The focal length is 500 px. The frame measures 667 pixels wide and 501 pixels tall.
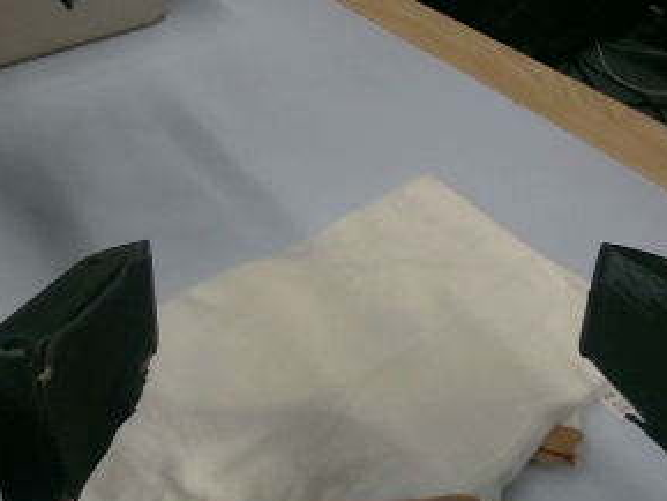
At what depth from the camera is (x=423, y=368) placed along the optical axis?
21.1 cm

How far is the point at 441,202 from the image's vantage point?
277 millimetres

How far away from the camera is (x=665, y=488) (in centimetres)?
19.2

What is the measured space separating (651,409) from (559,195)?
24.0 cm

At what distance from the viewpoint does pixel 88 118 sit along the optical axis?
337mm

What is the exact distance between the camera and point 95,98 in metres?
0.353

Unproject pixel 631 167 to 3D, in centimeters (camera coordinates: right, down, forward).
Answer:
(20.3, -5.7, 34.6)

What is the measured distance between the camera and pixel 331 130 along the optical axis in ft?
1.096

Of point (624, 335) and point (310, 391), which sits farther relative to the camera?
point (310, 391)

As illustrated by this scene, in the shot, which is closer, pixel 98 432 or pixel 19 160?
pixel 98 432

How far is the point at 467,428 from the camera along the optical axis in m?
0.192

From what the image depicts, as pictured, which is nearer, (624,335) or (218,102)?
(624,335)

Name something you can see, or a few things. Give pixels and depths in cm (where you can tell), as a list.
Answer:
- cloth (372,356): 21.5 cm
- small white tag (617,402)

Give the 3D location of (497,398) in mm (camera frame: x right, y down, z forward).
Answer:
(65, 58, 201)

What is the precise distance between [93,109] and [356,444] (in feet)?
0.957

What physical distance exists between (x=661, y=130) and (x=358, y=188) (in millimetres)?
246

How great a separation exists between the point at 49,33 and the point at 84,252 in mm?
229

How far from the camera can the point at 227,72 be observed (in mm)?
380
